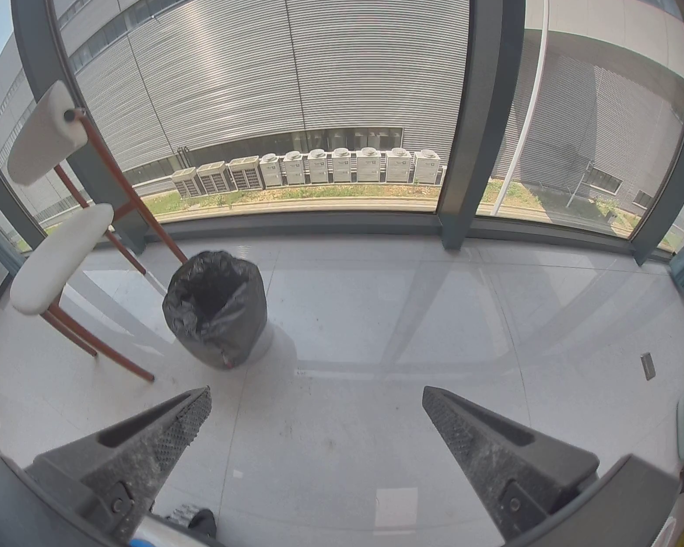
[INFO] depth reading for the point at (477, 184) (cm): 62.8
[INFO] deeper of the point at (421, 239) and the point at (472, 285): point at (421, 239)
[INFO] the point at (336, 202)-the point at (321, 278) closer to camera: point at (321, 278)
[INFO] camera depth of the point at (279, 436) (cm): 45.8
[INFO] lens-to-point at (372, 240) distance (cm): 88.8
